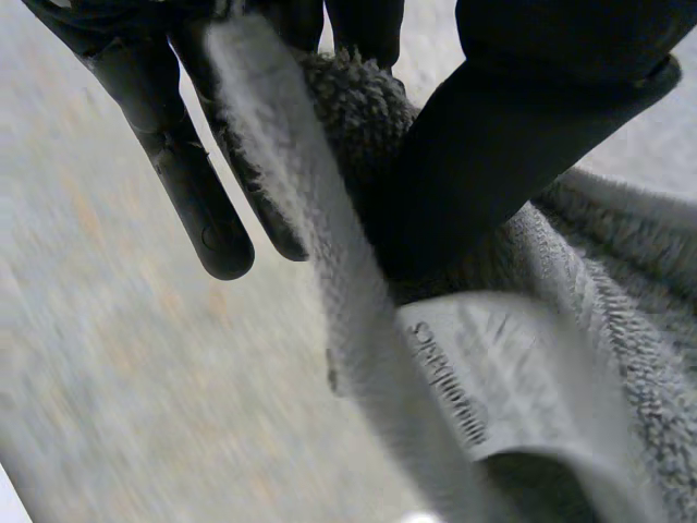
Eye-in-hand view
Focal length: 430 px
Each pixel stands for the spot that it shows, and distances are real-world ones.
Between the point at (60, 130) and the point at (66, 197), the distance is 93 millimeters.
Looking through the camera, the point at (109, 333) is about 568 millimeters away.
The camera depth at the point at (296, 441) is 599 millimeters.
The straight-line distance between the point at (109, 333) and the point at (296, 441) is 294 millimeters.
